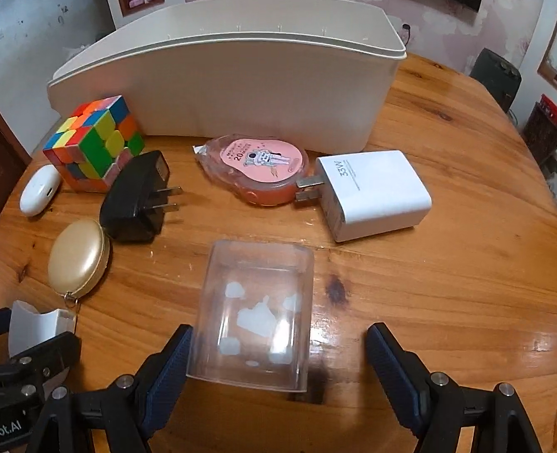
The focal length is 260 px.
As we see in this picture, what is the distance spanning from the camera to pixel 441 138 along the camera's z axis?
196mm

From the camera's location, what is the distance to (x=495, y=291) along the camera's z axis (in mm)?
119

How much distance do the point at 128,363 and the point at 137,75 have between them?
17.6cm

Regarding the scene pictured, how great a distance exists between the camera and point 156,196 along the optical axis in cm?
13.9

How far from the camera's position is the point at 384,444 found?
0.265 ft

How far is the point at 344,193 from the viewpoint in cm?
12.2

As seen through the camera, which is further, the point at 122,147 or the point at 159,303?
the point at 122,147

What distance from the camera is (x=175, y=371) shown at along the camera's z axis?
0.265ft

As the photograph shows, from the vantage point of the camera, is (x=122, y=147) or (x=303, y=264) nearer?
(x=303, y=264)

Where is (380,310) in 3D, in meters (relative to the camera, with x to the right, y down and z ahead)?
(0.052, 0.041, 0.118)

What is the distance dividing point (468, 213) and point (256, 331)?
0.542ft

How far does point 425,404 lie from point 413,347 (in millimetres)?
57

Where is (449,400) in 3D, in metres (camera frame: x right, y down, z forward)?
(0.053, 0.051, 0.052)

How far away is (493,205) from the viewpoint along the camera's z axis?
15.6 centimetres

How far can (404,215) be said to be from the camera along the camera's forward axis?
0.125 m

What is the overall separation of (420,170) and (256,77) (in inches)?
5.21

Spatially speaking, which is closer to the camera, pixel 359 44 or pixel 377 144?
pixel 359 44
